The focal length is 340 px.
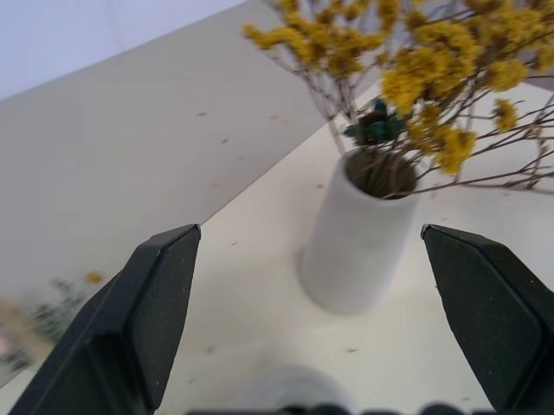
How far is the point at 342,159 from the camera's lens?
0.771 ft

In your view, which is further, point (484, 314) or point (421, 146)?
point (421, 146)

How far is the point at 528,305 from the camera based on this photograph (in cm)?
6.3

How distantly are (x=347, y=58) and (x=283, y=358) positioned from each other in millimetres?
228

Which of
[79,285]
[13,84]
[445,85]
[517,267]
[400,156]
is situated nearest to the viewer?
[517,267]

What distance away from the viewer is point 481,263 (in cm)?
7.6

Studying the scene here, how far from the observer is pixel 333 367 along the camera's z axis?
27.3cm

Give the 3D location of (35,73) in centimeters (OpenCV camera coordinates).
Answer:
(-36.7, -20.7, 51.1)

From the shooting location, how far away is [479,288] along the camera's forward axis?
0.076 m

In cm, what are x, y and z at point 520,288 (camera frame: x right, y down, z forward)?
(4.8, 1.6, 6.6)

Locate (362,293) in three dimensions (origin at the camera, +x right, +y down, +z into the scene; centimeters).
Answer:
(7.2, 7.2, 28.8)

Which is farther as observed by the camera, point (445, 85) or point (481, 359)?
point (445, 85)

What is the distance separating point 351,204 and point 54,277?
0.276 metres

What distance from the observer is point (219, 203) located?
383 mm

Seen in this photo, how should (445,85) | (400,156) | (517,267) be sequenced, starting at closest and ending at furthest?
(517,267)
(445,85)
(400,156)

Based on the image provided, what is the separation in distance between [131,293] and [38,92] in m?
0.588

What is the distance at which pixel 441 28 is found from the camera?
0.141 metres

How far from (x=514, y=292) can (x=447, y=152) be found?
0.102 metres

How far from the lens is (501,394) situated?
0.070 meters

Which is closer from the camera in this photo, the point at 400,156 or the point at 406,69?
the point at 406,69

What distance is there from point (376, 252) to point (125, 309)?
0.701ft

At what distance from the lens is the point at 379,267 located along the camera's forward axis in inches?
10.46

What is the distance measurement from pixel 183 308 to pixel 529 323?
0.075 m
